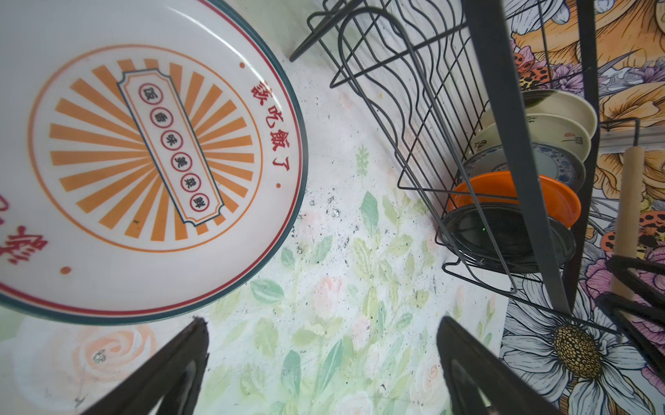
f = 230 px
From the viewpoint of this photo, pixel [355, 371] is 28.7 cm away.
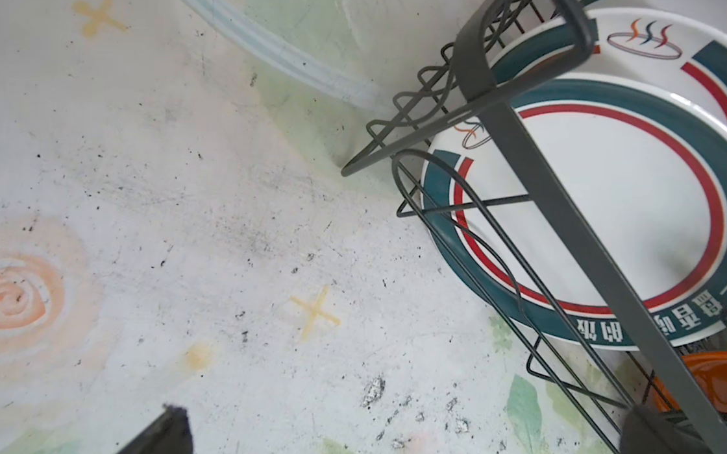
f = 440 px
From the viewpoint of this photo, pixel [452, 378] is 29.8 cm away.
